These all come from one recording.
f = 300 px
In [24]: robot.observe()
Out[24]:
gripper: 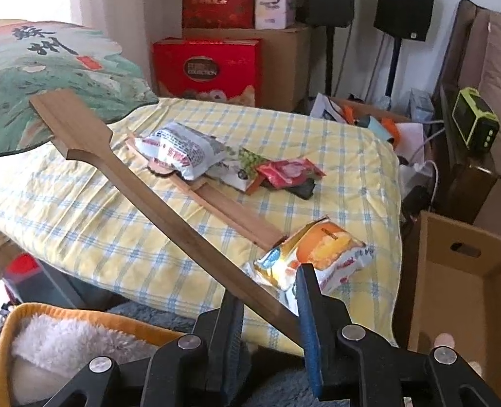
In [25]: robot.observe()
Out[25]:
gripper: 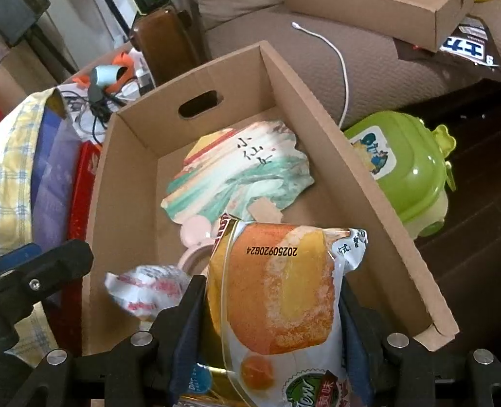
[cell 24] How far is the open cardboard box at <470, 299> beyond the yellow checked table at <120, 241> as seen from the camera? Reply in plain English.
Compared with the yellow checked table at <120, 241>, the open cardboard box at <470, 299> is farther from the lens by 13 cm.
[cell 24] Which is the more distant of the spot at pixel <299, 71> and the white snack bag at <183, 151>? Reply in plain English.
As for the spot at pixel <299, 71> and the white snack bag at <183, 151>, the farther away is the spot at pixel <299, 71>.
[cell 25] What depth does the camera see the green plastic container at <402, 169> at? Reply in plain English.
Relative to the camera, the green plastic container at <402, 169> sits at a depth of 39 cm.
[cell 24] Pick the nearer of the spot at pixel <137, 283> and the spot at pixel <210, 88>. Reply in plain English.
Checking the spot at pixel <137, 283> against the spot at pixel <210, 88>, the one with less depth is the spot at pixel <137, 283>.
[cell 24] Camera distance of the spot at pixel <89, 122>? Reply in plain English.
Measured from the camera, the spot at pixel <89, 122> is 11 cm away.
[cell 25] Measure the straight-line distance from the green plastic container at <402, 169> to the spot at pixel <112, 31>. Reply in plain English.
As the crow flies, the green plastic container at <402, 169> to the spot at pixel <112, 31> is 108 cm.
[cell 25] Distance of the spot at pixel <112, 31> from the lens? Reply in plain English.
Along the camera's viewing axis, the spot at pixel <112, 31> is 90 cm out.
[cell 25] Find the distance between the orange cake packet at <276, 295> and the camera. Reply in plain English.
Measured from the camera, the orange cake packet at <276, 295> is 9 cm away.
